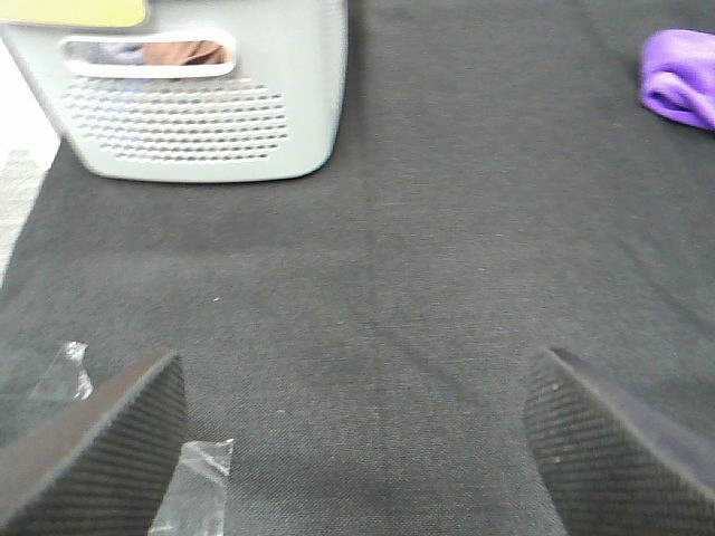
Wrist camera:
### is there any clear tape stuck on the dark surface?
Yes, near the lower left.

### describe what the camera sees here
A dark fabric-like surface with a light grey perforated basket holding some items at the top left, a purple cloth at the top right, pieces of clear tape at the lower left, and two ribbed gripper fingers at the bottom corners.

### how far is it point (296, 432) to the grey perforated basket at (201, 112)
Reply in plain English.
It comes to 10.0 inches.

